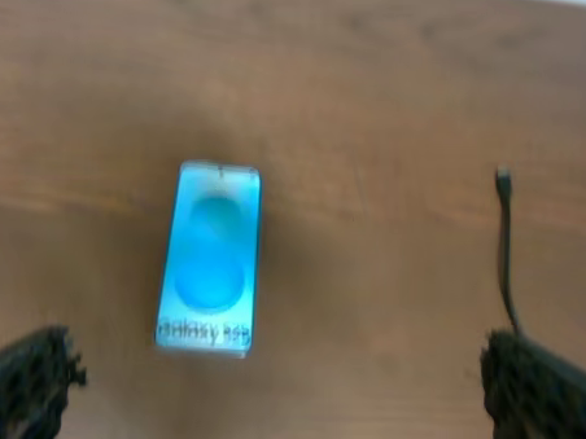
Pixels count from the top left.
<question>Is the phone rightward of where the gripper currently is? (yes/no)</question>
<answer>No</answer>
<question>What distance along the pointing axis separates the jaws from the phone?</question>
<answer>About 18.6cm, forward only.</answer>
